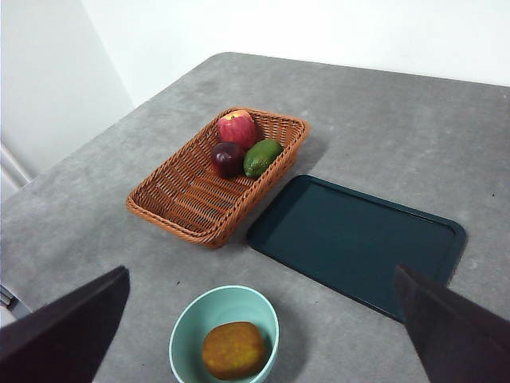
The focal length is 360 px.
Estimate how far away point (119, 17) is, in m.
1.208
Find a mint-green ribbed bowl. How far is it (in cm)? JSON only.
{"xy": [227, 303], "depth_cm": 43.6}
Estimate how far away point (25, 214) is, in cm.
69.2
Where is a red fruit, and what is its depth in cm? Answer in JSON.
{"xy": [227, 155], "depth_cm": 59.1}
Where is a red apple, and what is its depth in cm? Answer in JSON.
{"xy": [236, 128], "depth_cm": 62.4}
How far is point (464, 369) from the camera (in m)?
0.086
